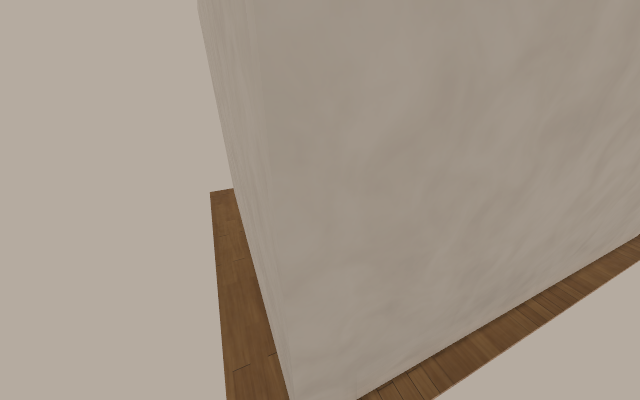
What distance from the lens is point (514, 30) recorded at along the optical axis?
2.276 feet

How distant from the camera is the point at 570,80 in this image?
3.038ft

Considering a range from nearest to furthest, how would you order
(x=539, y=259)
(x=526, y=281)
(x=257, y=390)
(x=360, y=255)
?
(x=360, y=255) < (x=257, y=390) < (x=539, y=259) < (x=526, y=281)

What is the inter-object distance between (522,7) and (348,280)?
103.0 centimetres

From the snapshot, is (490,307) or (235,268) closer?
(490,307)

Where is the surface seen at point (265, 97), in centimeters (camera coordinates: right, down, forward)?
(-11.7, -22.1, 50.4)

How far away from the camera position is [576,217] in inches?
70.60

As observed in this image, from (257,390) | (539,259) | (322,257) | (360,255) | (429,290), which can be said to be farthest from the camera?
(539,259)

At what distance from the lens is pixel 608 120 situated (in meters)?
1.231

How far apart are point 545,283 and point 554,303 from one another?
217 mm

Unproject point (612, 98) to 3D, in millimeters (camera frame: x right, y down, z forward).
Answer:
(1419, -492, 1135)

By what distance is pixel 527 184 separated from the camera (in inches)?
47.19

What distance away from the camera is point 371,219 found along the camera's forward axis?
83.3 centimetres

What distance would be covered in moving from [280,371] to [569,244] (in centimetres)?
271.9

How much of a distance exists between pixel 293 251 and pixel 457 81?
2.358ft

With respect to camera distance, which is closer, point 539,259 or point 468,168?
point 468,168

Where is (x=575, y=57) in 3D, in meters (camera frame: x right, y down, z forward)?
(0.950, -0.530, 0.871)

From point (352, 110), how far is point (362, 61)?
0.361ft

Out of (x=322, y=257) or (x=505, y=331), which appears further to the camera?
(x=505, y=331)

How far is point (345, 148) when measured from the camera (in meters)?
0.648

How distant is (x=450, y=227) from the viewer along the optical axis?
3.564 feet

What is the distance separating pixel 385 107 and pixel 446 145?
12.51 inches

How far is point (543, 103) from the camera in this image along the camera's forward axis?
92.5 centimetres
